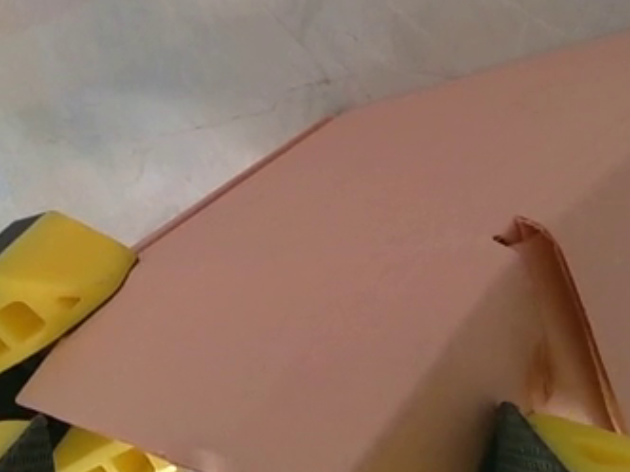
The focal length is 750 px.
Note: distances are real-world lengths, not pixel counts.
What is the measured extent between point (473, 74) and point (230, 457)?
0.150 meters

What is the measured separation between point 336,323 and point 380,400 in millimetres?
24

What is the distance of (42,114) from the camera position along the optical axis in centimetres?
46.7

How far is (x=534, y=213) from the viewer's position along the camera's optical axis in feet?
0.337

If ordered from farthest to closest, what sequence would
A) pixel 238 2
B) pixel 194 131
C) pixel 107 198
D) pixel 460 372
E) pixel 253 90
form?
pixel 107 198 > pixel 194 131 > pixel 253 90 > pixel 238 2 > pixel 460 372

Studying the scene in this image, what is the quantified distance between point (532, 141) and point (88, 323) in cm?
12.0

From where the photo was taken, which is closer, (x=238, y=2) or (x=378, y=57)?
(x=378, y=57)

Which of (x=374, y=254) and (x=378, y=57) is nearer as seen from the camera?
(x=374, y=254)

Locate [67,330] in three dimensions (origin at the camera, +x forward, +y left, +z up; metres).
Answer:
(0.195, 0.066, -0.025)

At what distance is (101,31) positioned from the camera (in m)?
0.357

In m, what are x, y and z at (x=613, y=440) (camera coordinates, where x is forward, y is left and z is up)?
(0.084, -0.032, -0.022)

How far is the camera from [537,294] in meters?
0.099

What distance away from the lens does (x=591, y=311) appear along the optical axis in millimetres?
101

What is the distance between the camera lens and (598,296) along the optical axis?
101 mm

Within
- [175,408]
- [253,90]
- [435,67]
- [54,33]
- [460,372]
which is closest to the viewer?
[460,372]

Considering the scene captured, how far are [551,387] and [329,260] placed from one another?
1.74 inches

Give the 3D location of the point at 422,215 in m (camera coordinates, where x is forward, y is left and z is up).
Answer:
(0.127, -0.018, 0.004)

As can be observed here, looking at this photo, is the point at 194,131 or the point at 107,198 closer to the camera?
the point at 194,131

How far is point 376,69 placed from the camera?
23.9cm

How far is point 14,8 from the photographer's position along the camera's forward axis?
1.373 ft

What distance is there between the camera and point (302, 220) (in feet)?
0.530

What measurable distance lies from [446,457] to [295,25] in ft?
0.635

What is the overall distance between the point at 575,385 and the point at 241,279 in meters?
0.067
